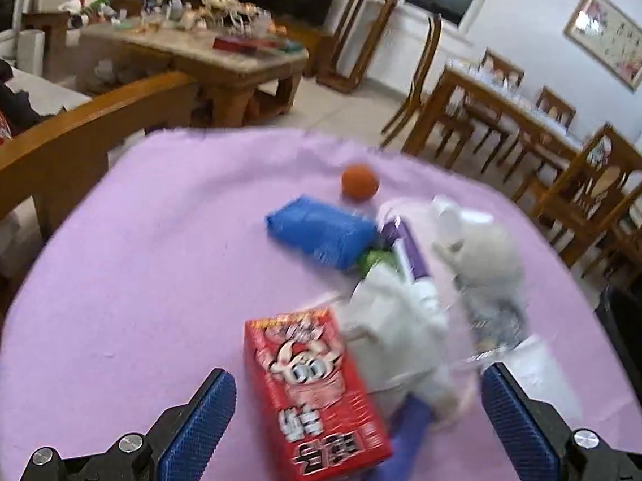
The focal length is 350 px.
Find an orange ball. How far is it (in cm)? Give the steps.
Pixel: (358, 180)
Edge pixels: (341, 182), (378, 182)
Size in the image = 378 - 341 = 37 px
True size: about 3.4 cm
Depth = focal length * true size / size in the image = 350 * 3.4 / 37 = 32.2 cm
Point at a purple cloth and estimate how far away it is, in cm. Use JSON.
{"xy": [138, 300], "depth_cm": 17.7}
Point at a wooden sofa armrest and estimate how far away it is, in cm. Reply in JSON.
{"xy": [88, 129], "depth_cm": 52.4}
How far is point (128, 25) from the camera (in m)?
1.341
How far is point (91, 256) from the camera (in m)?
0.177
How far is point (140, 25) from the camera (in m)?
1.376
